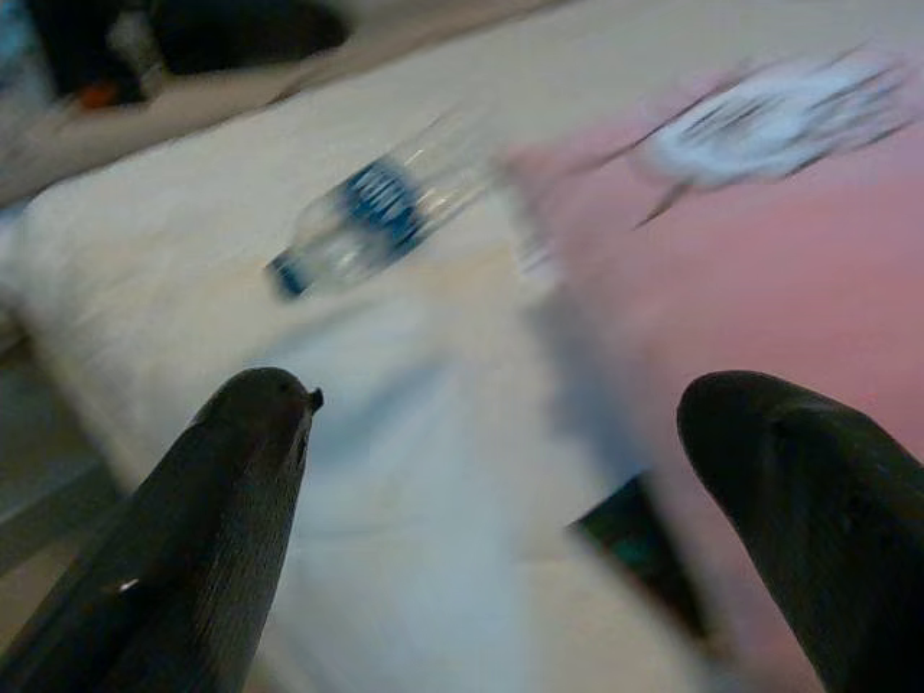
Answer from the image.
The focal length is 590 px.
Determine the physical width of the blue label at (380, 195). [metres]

0.046 metres.

